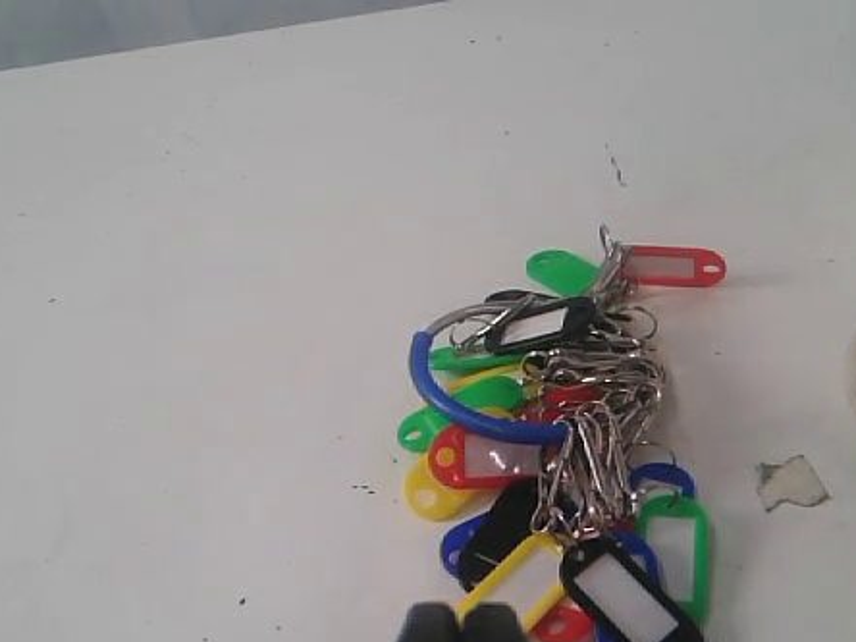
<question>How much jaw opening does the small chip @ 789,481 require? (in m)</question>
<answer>Something like 0.021 m.</answer>
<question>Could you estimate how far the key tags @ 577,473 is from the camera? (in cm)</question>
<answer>Roughly 30.0 cm.</answer>
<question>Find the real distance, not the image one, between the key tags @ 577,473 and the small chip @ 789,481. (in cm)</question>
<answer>It's about 7.0 cm.</answer>
